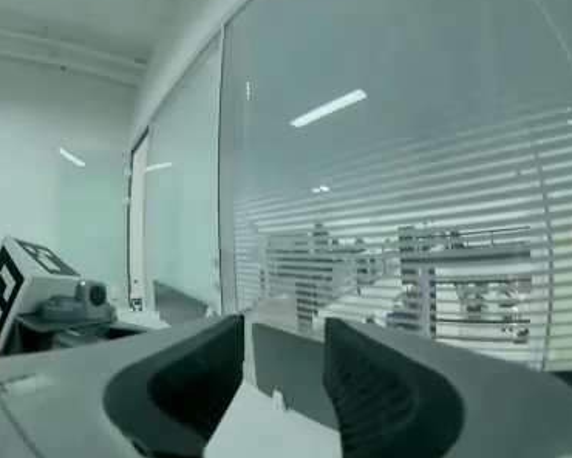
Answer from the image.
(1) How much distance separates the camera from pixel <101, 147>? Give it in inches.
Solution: Estimated at 84.1 in.
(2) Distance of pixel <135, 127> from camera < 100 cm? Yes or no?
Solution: no
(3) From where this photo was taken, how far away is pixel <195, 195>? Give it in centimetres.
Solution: Depth: 106.0 cm.
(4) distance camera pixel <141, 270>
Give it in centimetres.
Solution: Maybe 167.4 cm.
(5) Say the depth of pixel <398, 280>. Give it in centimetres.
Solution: Estimated at 46.0 cm.
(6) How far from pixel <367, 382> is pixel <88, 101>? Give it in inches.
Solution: approx 133.5 in
